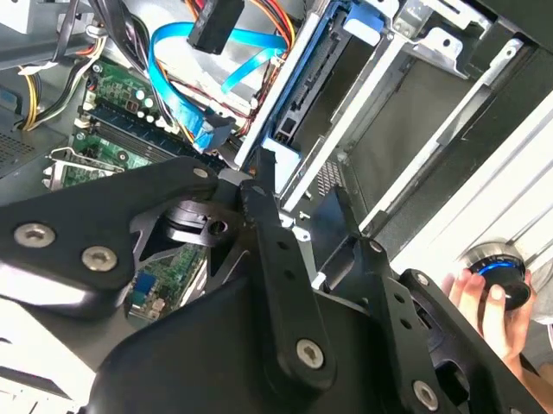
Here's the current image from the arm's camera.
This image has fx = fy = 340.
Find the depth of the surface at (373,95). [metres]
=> Around 0.316 m
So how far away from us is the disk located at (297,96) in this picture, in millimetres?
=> Around 174 mm
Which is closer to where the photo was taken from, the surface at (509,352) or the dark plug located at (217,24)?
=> The dark plug located at (217,24)
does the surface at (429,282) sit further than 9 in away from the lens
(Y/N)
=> N
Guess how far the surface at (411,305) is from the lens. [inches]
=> Around 3.6 in
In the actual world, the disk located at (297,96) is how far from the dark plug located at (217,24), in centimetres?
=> Around 5.4 cm
